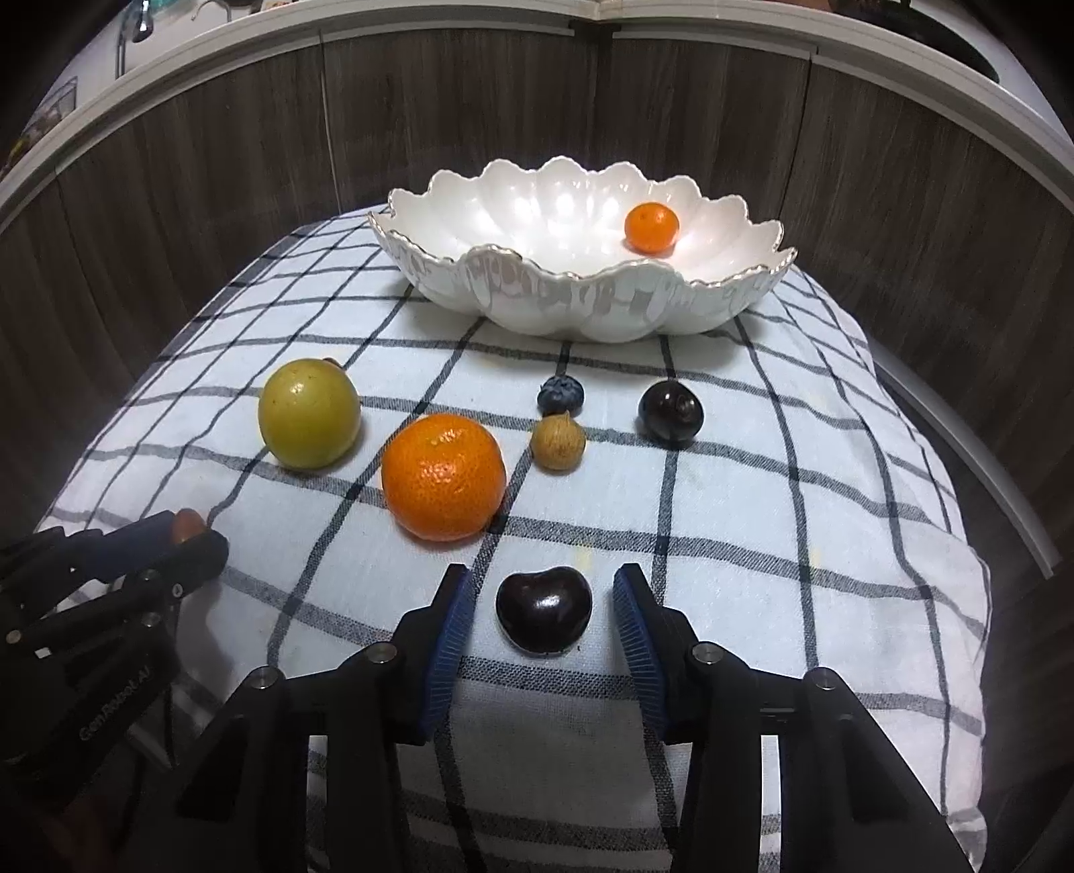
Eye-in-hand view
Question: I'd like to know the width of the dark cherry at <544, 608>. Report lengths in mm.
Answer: My estimate is 28mm.

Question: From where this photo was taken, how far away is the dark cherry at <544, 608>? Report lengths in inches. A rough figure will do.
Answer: Roughly 4in from the viewpoint.

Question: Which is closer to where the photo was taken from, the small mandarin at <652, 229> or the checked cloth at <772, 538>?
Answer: Pretty sure it's the checked cloth.

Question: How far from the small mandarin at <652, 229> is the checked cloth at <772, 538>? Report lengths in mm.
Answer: About 257mm.

